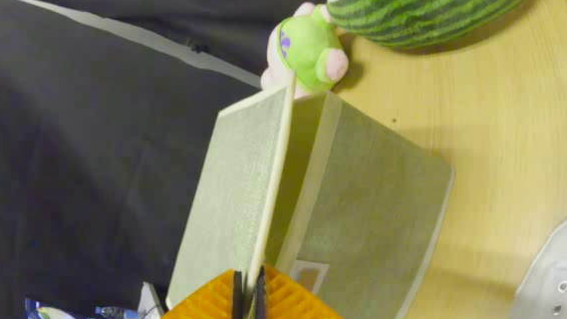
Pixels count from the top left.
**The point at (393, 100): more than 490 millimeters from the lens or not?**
No.

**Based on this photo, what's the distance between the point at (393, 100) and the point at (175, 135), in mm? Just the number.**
759

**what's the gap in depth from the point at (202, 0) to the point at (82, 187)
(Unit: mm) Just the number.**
183

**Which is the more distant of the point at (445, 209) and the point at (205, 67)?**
point at (205, 67)

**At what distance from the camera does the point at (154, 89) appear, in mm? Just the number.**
924

